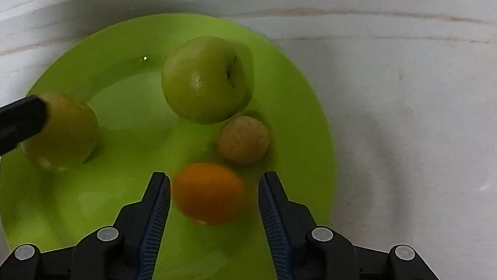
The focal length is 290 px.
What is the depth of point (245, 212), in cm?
14.9
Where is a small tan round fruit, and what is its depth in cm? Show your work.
Location: (242, 138)
Edge pixels: (220, 130), (267, 149)
Apparent span = √((267 − 220)² + (149 − 130)²) = 51 px
Actual span ≈ 2.8 cm
Depth = focal length × actual span ÷ apparent span = 290 × 2.8 ÷ 51 = 15.9 cm
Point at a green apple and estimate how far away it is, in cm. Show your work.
Location: (203, 79)
Edge pixels: (192, 39), (215, 122)
Apparent span = √((215 − 192)² + (122 − 39)²) = 86 px
Actual span ≈ 4.8 cm
Depth = focal length × actual span ÷ apparent span = 290 × 4.8 ÷ 86 = 16.2 cm
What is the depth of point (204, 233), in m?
0.148
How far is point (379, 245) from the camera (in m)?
0.137
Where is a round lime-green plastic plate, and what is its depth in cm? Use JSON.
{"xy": [213, 279], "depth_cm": 12.8}
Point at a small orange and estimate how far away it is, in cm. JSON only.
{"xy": [206, 190], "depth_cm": 13.3}
